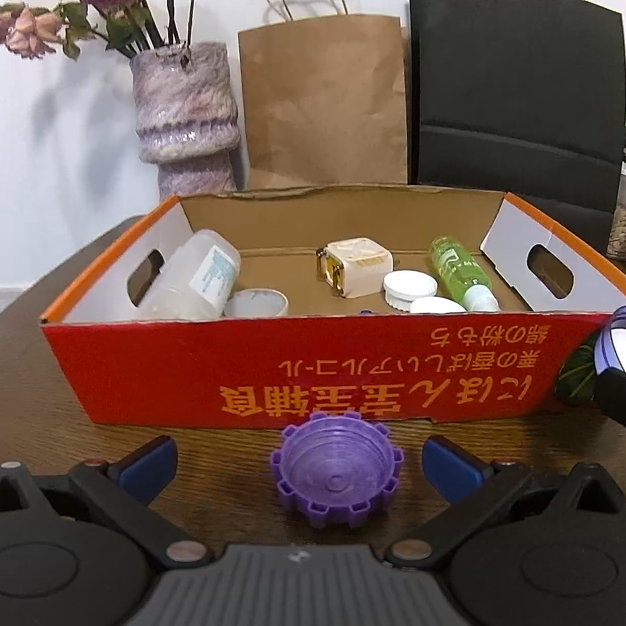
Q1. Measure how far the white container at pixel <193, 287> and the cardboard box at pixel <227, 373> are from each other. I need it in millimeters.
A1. Roughly 64 millimeters in a straight line.

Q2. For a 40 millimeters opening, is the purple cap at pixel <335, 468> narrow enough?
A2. no

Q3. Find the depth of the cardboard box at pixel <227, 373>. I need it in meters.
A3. About 0.168 meters.

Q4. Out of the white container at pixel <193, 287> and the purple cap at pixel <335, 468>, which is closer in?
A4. The closer one is the purple cap.

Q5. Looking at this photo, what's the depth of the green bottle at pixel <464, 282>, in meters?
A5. That's 0.265 meters.

